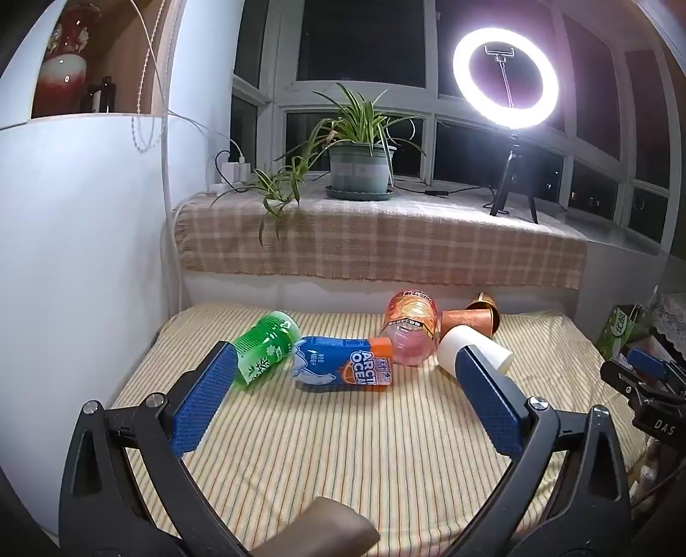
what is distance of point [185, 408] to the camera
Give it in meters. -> roughly 0.064 m
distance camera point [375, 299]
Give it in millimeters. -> roughly 505 mm
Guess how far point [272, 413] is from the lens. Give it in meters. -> roughly 0.281 m
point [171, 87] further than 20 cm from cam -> yes
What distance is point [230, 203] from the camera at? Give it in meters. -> roughly 0.460 m
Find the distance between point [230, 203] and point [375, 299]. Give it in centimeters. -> roughly 33.5 cm
